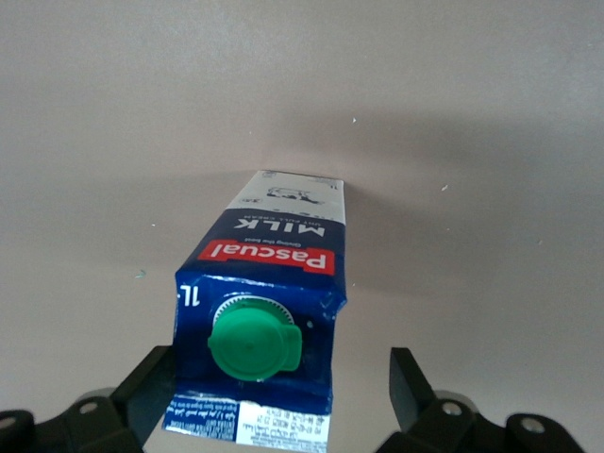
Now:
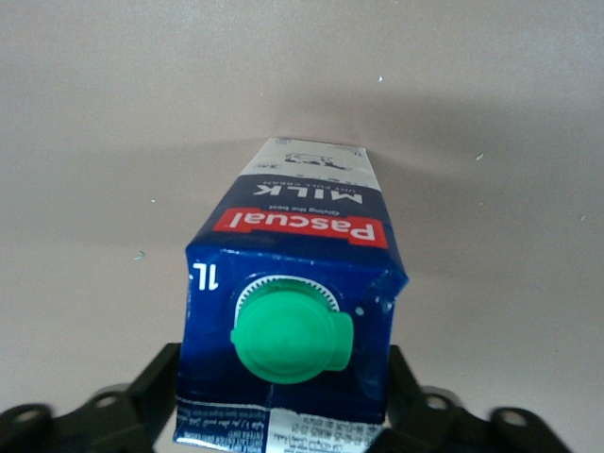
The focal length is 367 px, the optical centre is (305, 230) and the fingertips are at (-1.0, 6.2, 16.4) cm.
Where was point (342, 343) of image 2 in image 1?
[294, 349]
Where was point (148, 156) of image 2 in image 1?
[149, 185]
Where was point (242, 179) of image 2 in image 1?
[227, 213]
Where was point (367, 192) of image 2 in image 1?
[330, 226]
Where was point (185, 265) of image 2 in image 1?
[174, 286]
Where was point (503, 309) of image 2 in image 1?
[472, 324]
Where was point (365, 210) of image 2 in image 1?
[323, 242]
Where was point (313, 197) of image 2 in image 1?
[283, 230]
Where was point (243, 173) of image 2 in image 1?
[229, 207]
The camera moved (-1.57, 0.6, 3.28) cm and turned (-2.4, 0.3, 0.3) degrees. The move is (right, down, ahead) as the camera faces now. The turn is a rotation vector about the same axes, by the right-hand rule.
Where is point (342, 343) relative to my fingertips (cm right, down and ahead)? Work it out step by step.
Match in image 1: (294, 349)
Lens distortion: small
Without the rotation = (294, 349) rotated by (2.4, -0.3, -0.3) degrees = (293, 332)
Parallax in x = 293 - 342 = -49 px
Pixels from centre = 293 - 305 = -12 px
Depth = (focal length * move right - pixels from centre * move ahead) / parallax = (367 * (-1.57) - (-12) * 3.28) / (-49) = (-576.19 - (-39.36)) / (-49) = -536.83 / (-49) = 11.0 cm
Right of the camera = (x - centre x) * depth / focal length = (342 - 305) * 11.0 / 367 = 1.1 cm
Down from the camera = (y - centre y) * depth / focal length = (343 - 230) * 11.0 / 367 = 3.4 cm
Offset = (right, down, depth) - fingertips = (1.1, 3.4, 11.0) - (-1.0, 6.2, 16.4) = (2.1, -2.8, -5.4) cm
Would closing now pinch that exact spot? no
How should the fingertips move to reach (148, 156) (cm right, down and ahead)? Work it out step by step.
Match in image 1: (149, 185)
Lens distortion: small
Without the rotation = (149, 185) rotated by (2.4, -0.3, -0.3) degrees = (146, 170)
Parallax in y = 170 - 156 = 14 px
Pixels from centre = 170 - 230 = -60 px
Depth = (focal length * move down - pixels from centre * move ahead) / parallax = (367 * 0.6 - (-60) * 3.28) / 14 = (220.2 - (-196.8)) / 14 = 417 / 14 = 29.8 cm
Right of the camera = (x - centre x) * depth / focal length = (148 - 305) * 29.8 / 367 = -12.7 cm
Down from the camera = (y - centre y) * depth / focal length = (156 - 230) * 29.8 / 367 = -6.0 cm
Offset = (right, down, depth) - fingertips = (-12.7, -6.0, 29.8) - (-1.0, 6.2, 16.4) = (-11.7, -12.2, 13.4) cm
Would closing now pinch that exact spot? no
